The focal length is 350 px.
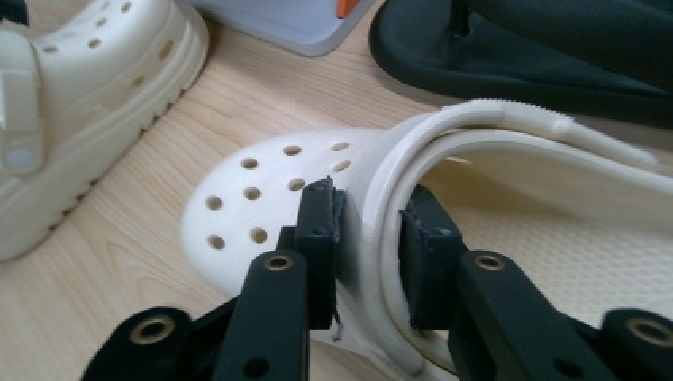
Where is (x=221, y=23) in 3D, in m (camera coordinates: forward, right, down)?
(0.316, -0.105, -0.154)

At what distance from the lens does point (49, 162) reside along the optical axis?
249 mm

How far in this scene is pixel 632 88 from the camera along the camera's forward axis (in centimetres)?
16.3

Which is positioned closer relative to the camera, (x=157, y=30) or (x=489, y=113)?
(x=489, y=113)

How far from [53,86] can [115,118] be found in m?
0.043

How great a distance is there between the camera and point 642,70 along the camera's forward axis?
0.141 meters

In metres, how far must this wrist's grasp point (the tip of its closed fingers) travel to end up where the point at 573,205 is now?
0.090

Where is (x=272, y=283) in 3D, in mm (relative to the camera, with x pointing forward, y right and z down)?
(64, -12, 17)

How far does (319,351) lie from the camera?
0.581ft

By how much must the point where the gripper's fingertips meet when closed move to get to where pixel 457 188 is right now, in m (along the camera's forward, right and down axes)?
(0.043, 0.046, -0.007)

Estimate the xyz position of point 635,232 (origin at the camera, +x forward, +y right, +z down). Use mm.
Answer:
(133, 117, 16)

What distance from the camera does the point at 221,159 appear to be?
9.88 inches

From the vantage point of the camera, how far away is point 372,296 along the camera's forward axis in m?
0.083

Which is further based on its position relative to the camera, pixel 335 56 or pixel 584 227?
pixel 335 56

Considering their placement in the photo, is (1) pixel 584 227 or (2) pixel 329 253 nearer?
(2) pixel 329 253

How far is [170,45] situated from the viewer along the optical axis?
10.65 inches

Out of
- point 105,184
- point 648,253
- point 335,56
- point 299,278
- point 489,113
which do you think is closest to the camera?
point 299,278

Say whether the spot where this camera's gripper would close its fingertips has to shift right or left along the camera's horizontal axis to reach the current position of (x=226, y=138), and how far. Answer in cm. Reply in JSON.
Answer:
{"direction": "left", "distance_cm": 9.1}

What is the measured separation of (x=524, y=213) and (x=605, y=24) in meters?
0.082

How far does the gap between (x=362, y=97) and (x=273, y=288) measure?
0.192 m

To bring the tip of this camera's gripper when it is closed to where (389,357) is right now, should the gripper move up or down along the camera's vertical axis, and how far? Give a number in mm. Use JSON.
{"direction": "down", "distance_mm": 35}

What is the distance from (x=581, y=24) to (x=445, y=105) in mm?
80

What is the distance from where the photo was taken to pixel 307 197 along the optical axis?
94 millimetres

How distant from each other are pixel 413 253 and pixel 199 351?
0.048 m

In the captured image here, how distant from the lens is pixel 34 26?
0.438 m

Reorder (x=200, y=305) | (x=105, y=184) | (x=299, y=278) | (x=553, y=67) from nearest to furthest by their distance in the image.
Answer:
1. (x=299, y=278)
2. (x=553, y=67)
3. (x=200, y=305)
4. (x=105, y=184)

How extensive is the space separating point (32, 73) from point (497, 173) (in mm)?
279
